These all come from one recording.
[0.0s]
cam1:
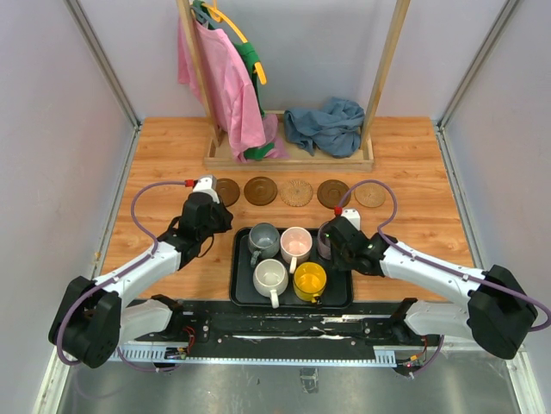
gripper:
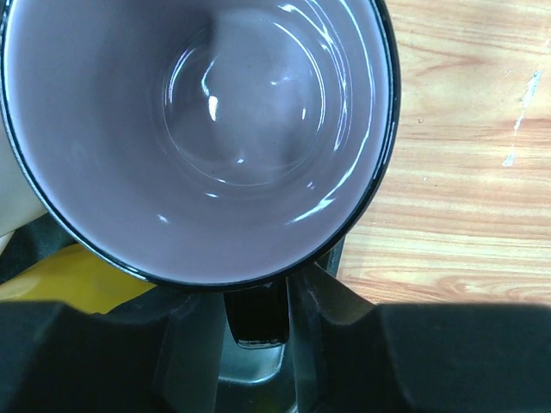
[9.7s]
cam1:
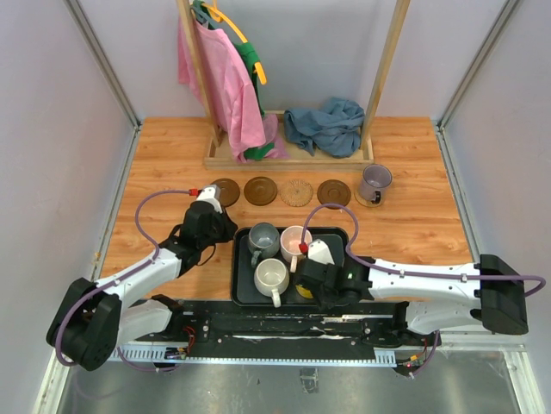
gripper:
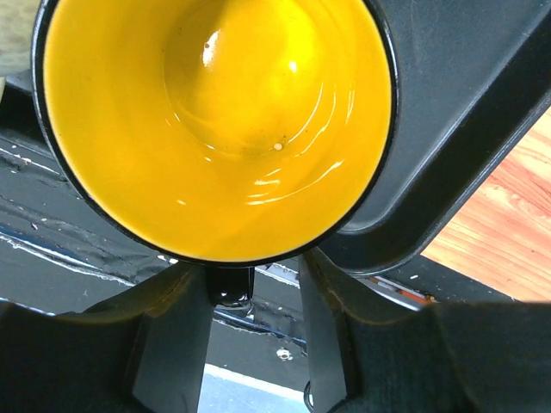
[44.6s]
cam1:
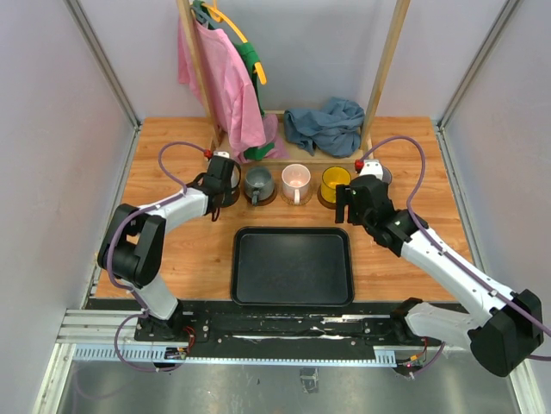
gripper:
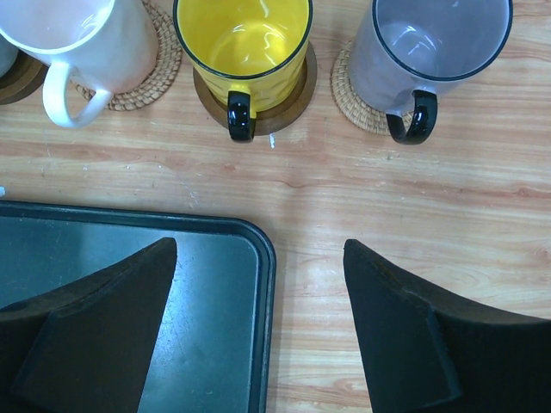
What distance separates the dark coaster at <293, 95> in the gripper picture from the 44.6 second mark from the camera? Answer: The camera is 28.8 centimeters from the dark coaster at <293, 95> in the gripper picture from the 44.6 second mark.
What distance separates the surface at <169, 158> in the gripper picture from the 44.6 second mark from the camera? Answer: Estimated at 30.2 centimeters.
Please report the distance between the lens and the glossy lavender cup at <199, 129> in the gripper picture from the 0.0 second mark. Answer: I'd say 14.0 centimeters.
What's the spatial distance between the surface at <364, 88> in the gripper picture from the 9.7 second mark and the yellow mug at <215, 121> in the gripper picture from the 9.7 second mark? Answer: I'd say 6.2 centimeters.
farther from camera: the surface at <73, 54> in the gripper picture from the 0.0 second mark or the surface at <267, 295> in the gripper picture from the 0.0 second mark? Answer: That's the surface at <267, 295> in the gripper picture from the 0.0 second mark.
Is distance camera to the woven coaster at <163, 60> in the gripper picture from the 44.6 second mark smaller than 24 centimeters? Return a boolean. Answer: false
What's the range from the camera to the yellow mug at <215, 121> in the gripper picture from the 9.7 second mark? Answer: Looks like 13.4 centimeters.
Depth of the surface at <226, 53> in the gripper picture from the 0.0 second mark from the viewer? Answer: It's 13.8 centimeters away.
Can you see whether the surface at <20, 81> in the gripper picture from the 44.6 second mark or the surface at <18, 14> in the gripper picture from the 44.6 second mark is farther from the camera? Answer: Looks like the surface at <20, 81> in the gripper picture from the 44.6 second mark.
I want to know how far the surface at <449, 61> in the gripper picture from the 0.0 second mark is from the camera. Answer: Close to 14.5 centimeters.
